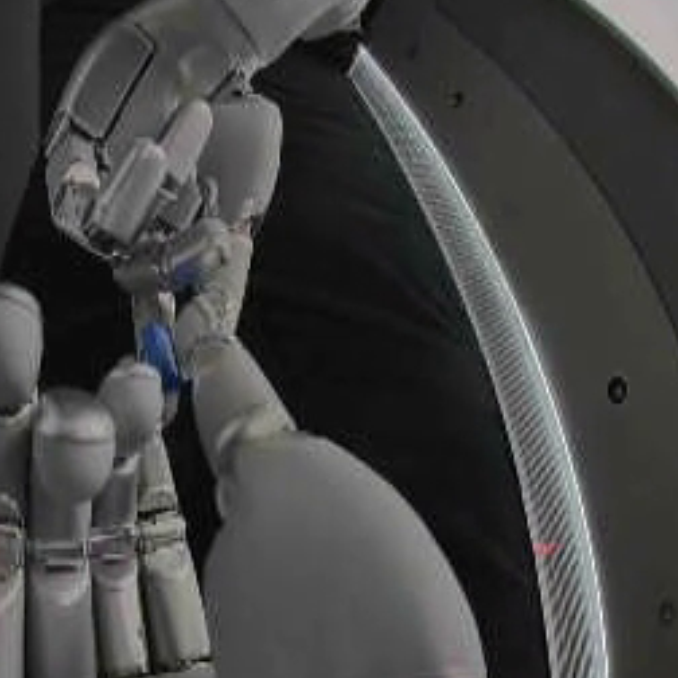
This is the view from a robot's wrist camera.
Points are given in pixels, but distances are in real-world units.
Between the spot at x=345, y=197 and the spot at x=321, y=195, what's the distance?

0.16 m

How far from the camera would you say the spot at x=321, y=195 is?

1.66 m

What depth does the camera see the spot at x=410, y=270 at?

1.77 m

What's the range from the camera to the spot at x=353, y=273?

1.48 m

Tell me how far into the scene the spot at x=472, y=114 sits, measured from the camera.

1.99 m

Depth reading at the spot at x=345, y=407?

1.10 m

